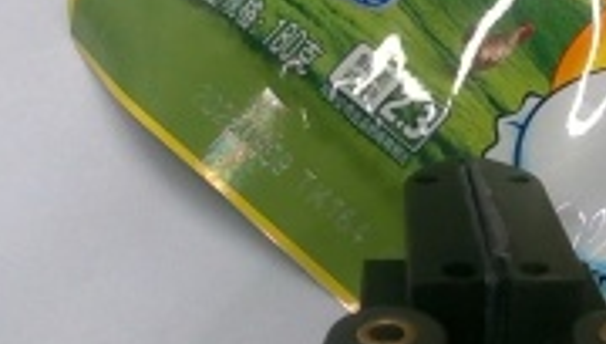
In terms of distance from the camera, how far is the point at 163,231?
0.124m

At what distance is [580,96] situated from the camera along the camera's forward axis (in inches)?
4.14

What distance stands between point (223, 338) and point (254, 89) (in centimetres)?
4.0

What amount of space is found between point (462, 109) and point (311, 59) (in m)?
0.026

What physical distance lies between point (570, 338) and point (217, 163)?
68 millimetres

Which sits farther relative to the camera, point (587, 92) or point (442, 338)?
point (587, 92)

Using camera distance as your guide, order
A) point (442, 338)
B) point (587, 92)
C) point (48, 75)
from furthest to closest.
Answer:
point (48, 75) > point (587, 92) > point (442, 338)

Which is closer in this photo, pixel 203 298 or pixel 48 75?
pixel 203 298

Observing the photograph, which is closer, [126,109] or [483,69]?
[483,69]

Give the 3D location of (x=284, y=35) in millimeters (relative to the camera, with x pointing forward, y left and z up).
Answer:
(121, 2, 22)

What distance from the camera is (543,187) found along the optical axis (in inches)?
3.79

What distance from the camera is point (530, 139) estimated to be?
10.2 centimetres

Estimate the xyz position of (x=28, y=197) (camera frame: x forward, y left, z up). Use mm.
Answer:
(131, 45, -5)

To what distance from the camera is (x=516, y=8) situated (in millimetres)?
113

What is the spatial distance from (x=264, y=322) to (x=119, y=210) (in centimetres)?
3.3

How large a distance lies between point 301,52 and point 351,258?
0.111 feet

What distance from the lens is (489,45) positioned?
11.1 cm

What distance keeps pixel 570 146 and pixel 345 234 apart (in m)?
0.036

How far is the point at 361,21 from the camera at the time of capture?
0.387 ft

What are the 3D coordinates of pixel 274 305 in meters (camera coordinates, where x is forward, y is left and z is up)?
(0.113, 0.004, -0.021)

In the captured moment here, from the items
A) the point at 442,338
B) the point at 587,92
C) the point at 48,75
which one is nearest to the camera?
the point at 442,338

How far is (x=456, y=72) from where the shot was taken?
0.365ft

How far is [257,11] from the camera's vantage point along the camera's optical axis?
0.125 meters
